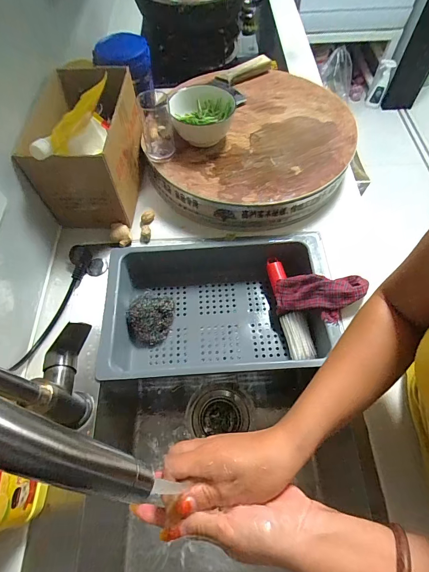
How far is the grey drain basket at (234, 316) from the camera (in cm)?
57.6
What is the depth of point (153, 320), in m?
0.567
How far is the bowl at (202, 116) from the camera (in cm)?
59.3
